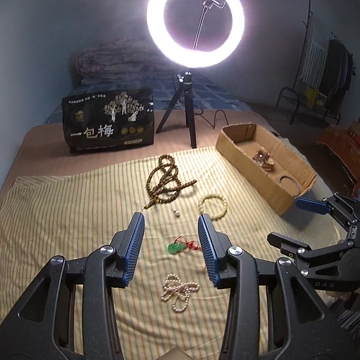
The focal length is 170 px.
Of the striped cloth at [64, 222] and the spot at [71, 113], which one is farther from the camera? spot at [71, 113]
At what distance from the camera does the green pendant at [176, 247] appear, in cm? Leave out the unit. 26.1
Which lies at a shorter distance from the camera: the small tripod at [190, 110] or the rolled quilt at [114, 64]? small tripod
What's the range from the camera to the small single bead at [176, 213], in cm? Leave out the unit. 30.3
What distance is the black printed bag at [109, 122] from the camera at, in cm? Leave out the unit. 37.3
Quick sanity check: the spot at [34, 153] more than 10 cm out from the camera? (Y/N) Y.
